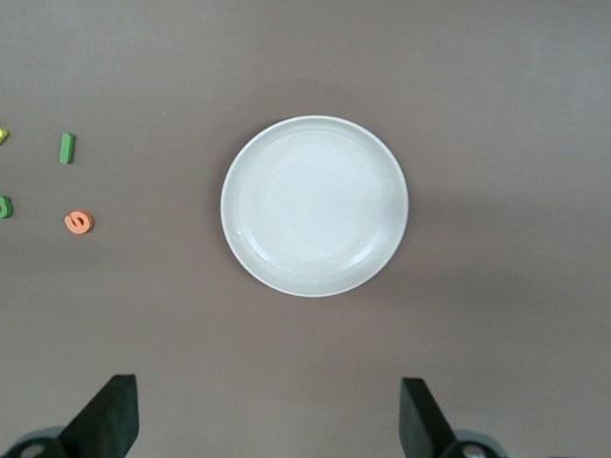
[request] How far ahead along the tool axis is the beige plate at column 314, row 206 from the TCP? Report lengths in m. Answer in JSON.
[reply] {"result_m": 0.338}
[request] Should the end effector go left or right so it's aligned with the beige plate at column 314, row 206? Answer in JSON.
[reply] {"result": "right"}
